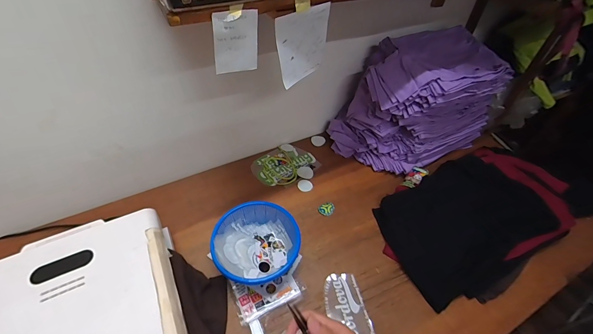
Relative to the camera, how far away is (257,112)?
108.0cm

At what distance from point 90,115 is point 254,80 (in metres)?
0.565

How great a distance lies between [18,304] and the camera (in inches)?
22.67

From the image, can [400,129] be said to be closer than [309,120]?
Yes

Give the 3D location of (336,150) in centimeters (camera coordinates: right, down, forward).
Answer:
(16.5, -6.7, 114.0)

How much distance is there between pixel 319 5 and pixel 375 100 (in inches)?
18.27

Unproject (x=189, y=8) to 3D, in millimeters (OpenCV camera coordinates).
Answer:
(-159, -234, 412)

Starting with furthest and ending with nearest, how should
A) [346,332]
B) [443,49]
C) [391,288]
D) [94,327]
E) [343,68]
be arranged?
1. [343,68]
2. [443,49]
3. [391,288]
4. [94,327]
5. [346,332]

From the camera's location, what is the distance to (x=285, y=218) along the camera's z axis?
82.4cm

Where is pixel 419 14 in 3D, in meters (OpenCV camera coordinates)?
(0.461, -0.575, 1.049)

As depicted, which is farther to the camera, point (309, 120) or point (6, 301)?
point (309, 120)

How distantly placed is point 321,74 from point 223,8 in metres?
0.702

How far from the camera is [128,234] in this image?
68.7 centimetres

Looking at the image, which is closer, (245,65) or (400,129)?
(245,65)

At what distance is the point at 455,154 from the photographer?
1.245m

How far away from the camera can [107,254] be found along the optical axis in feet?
2.153

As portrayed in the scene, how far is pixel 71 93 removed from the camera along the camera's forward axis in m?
0.902

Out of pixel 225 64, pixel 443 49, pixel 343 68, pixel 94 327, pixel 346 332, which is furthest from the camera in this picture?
pixel 343 68

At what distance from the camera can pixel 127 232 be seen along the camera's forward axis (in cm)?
68.9

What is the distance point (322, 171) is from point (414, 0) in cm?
70.2

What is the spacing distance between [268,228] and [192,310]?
0.296m

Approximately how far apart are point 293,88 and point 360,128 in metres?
0.301

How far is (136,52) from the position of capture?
0.889 metres
